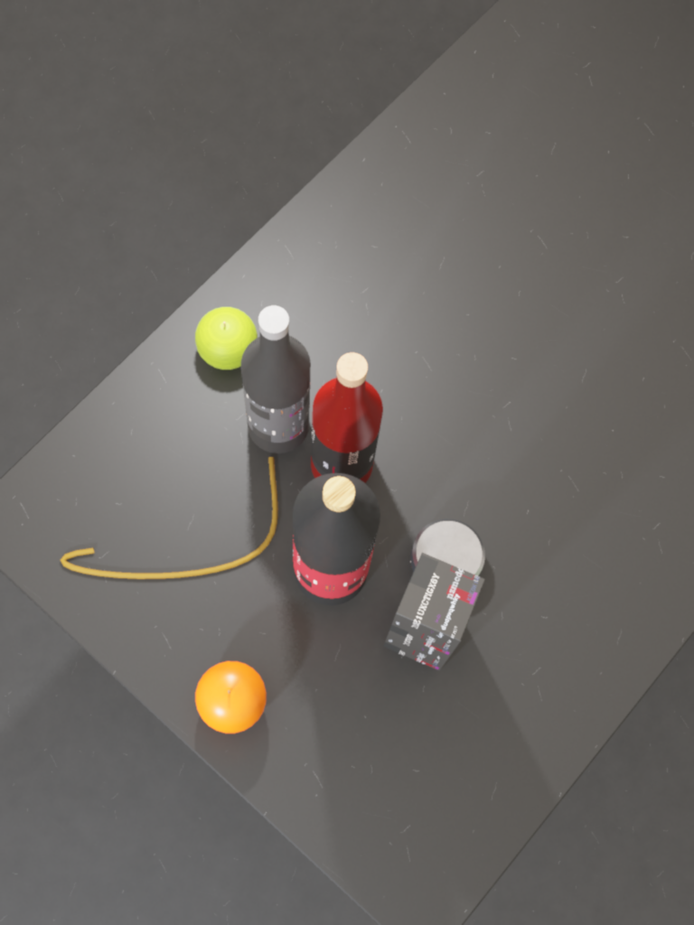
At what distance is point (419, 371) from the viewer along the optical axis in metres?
1.52

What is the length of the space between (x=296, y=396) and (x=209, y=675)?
0.32 meters

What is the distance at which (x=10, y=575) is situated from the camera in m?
1.42

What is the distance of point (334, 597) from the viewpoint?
1.38m

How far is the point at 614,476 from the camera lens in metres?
1.49

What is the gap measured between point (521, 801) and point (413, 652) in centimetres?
20.6

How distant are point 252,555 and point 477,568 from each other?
0.27 meters

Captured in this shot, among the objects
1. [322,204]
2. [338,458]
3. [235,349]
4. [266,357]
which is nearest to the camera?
[266,357]

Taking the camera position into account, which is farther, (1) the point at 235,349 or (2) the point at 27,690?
(2) the point at 27,690

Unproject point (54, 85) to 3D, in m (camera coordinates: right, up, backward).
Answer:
(-0.585, 0.755, -2.422)

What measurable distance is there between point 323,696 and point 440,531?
234 mm

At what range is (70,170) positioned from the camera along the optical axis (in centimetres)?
236.2

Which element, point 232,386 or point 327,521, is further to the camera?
point 232,386

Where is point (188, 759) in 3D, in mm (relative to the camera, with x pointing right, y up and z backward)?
(-264, -495, -2017)

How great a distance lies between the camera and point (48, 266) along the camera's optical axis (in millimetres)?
2294

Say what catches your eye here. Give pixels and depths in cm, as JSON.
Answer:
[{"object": "bottle", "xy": [333, 537], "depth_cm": 118.1}]

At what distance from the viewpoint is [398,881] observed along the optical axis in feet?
4.35

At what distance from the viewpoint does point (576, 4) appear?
1.71 meters
